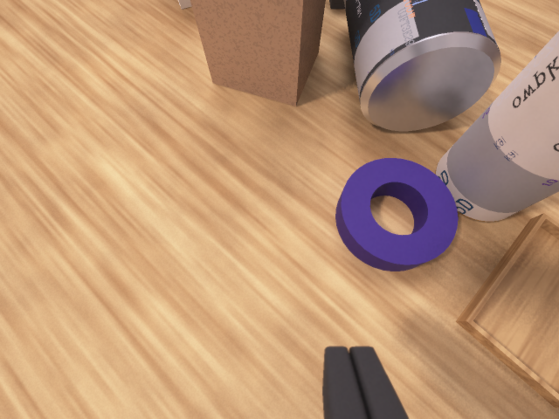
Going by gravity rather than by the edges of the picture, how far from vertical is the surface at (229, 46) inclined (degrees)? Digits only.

0

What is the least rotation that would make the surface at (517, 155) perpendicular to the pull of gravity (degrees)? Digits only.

90

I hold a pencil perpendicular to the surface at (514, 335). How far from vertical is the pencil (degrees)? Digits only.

0

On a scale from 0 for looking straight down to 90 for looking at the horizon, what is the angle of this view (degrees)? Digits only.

22

